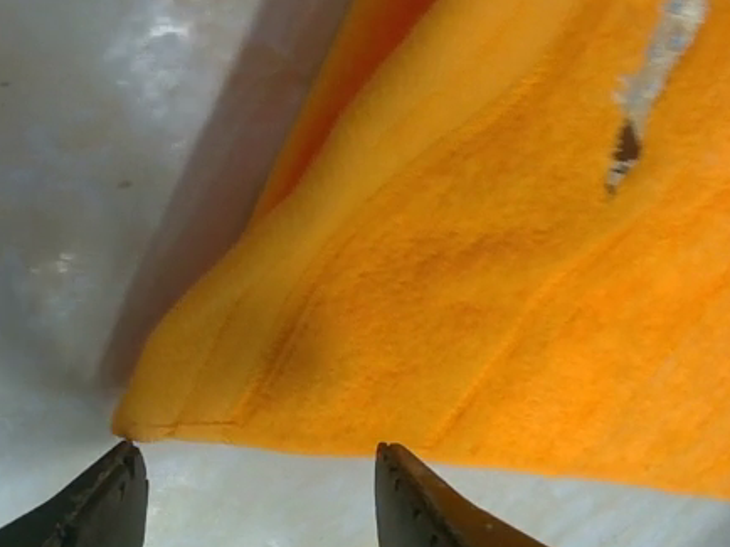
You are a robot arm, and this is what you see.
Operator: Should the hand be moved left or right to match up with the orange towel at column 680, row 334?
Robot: right
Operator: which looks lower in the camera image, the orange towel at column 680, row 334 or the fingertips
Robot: the fingertips
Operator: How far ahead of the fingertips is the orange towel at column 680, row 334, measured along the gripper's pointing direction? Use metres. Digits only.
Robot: 0.080
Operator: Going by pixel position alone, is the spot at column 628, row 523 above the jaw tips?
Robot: no
